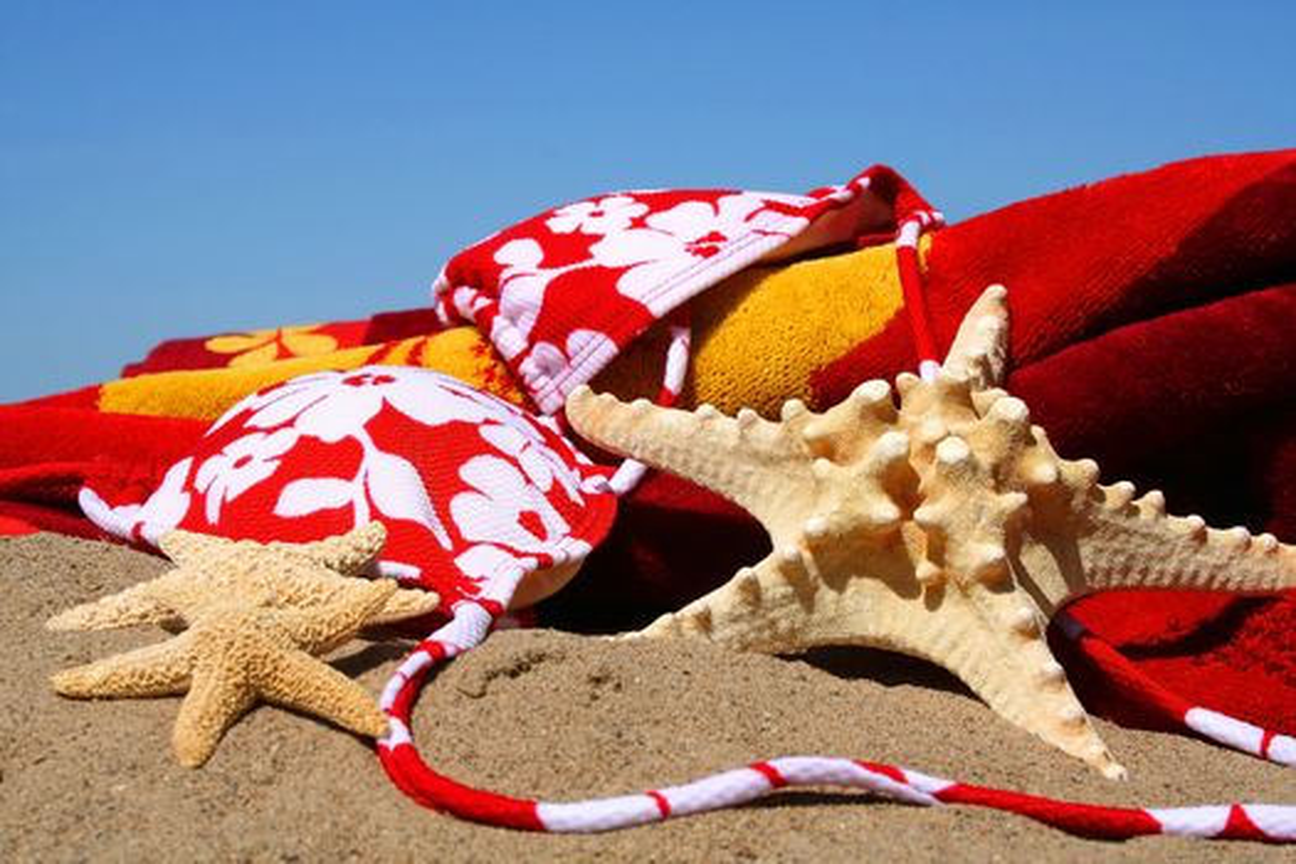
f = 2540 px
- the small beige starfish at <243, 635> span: 3.9 inches
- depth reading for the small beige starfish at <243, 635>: 25.5 inches
